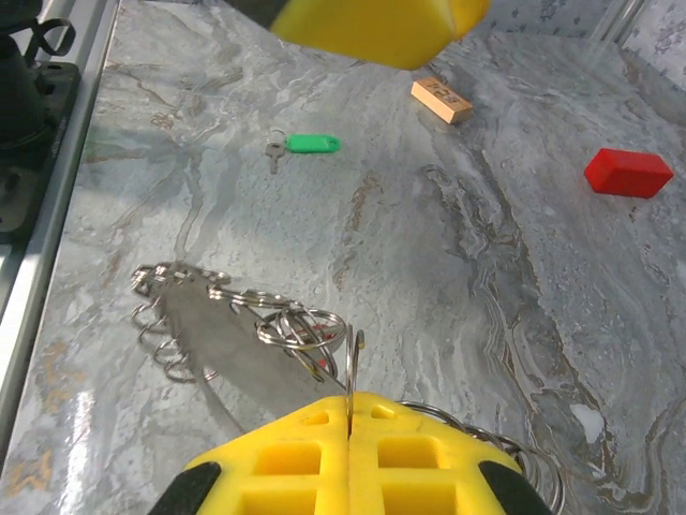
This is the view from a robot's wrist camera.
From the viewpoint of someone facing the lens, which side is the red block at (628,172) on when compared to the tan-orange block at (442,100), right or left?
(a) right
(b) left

b

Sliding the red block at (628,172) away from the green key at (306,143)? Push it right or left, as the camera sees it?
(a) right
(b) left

a

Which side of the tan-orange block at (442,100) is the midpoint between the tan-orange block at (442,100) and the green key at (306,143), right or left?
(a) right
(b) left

b

